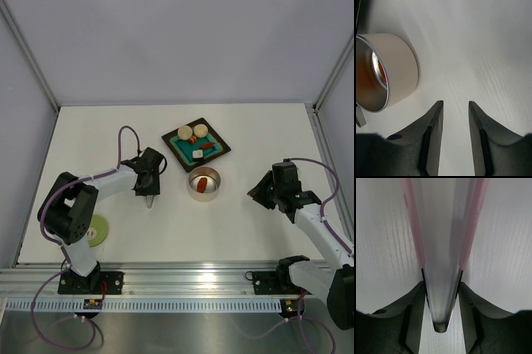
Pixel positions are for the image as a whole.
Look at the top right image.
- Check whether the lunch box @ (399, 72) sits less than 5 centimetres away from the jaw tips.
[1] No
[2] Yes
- [1] No
